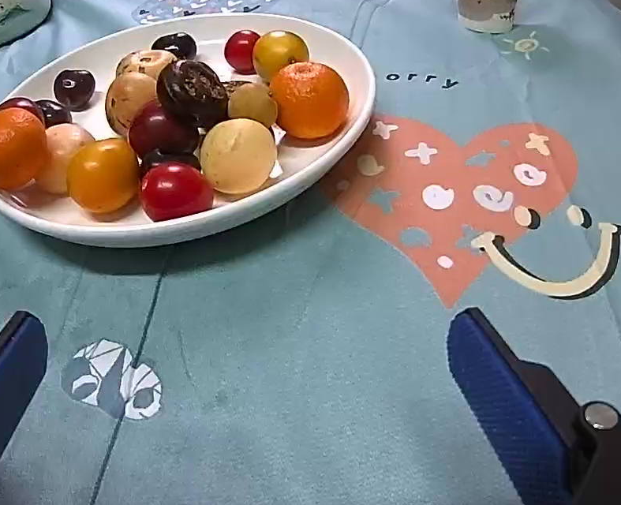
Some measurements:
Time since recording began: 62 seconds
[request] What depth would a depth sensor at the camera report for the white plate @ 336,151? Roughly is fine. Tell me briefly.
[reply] 0.22 meters.
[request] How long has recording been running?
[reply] 62 seconds
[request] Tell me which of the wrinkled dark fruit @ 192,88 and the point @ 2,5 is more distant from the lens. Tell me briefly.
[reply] Looks like the point @ 2,5.
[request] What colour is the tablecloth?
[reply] The tablecloth is mainly a muted blue-green.
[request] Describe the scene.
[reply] A white plate piled with assorted small fruits, in orange, red, yellow and dark shades, sits on a printed cloth. The cloth is decorated with a heart and a smiley face. Two gripper fingers reach in from the lower left and right.
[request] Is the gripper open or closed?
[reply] The gripper is open, with its two fingers wide apart.
